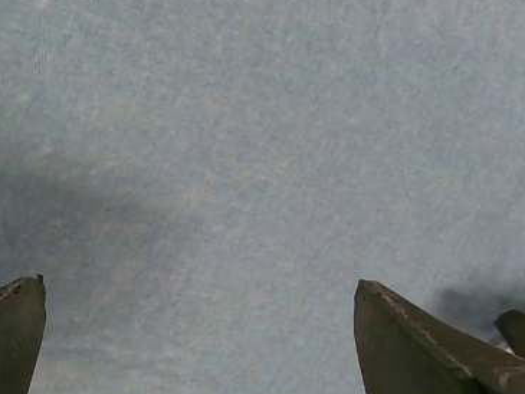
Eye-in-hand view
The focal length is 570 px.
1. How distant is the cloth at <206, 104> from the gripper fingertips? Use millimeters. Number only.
115
